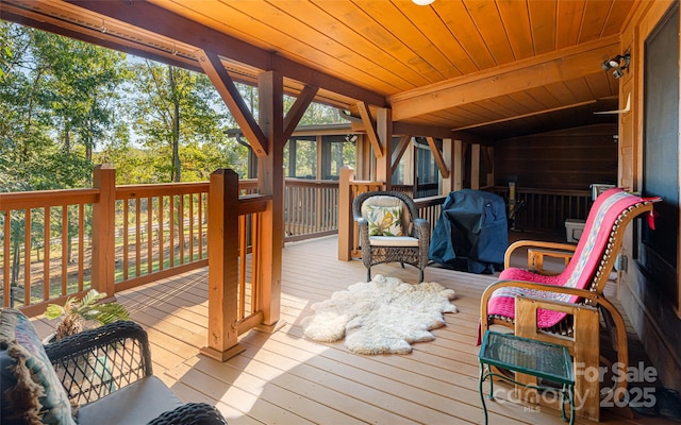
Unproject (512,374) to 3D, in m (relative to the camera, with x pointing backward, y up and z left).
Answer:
(-2.23, -0.97, -1.03)

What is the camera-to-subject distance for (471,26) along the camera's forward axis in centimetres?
275

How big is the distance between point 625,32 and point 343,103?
3.14 m

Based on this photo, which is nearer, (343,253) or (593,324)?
(593,324)

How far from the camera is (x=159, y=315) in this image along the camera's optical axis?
3.15 metres

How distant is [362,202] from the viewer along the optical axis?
469 centimetres

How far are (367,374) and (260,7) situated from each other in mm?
2330

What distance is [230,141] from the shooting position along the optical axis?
11.7 m

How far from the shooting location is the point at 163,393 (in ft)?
4.46

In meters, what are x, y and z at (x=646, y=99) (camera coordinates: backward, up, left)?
(-2.59, 0.79, -2.13)

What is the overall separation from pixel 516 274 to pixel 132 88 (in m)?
10.7

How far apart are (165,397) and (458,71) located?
12.8 ft

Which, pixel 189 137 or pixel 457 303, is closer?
pixel 457 303

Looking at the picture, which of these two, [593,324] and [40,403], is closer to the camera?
[40,403]

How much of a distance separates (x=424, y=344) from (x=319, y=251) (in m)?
3.17

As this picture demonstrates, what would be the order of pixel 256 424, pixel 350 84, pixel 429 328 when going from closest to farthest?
pixel 256 424, pixel 429 328, pixel 350 84

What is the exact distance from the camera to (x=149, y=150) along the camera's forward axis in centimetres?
1019

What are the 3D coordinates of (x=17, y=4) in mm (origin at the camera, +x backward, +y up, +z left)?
(-2141, 1193, 1852)

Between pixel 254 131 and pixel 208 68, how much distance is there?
0.52 meters

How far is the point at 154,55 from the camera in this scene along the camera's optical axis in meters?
2.89

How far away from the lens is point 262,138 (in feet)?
9.43

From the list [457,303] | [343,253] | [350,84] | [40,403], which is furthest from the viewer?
[343,253]

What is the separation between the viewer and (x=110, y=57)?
30.2ft
